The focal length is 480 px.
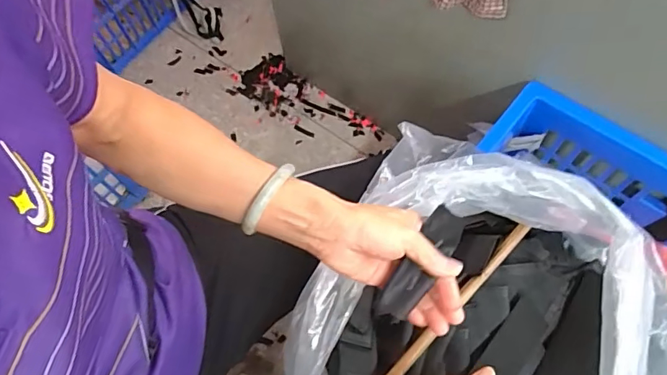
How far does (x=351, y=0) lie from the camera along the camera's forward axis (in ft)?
2.836

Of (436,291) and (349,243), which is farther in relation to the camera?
(436,291)

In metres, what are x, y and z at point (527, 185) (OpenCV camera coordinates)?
(0.192, -0.002, 0.473)

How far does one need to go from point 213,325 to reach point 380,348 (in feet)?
0.637

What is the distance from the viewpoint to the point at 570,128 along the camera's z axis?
28.95 inches

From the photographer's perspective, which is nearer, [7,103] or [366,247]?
[7,103]

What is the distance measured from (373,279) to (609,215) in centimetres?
24.0

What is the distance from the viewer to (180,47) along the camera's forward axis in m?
1.320

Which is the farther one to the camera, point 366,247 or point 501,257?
point 501,257

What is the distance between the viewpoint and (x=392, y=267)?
1.407 ft

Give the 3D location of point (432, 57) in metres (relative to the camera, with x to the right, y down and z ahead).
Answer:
(0.201, -0.264, 0.971)

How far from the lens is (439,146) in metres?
0.611

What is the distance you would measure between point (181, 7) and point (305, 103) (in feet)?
1.474

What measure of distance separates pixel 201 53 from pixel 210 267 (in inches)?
35.64

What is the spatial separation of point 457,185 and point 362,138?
0.735 m

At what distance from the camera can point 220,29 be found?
132.8 cm

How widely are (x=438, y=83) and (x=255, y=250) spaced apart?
659mm

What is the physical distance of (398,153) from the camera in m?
0.619

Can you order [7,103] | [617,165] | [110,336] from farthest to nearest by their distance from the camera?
[617,165], [110,336], [7,103]

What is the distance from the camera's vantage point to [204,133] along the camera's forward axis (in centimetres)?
39.3

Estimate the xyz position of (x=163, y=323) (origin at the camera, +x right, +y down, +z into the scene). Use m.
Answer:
(-0.144, 0.115, 0.405)

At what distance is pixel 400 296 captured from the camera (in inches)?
16.31

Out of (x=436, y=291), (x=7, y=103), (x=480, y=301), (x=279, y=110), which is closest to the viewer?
(x=7, y=103)
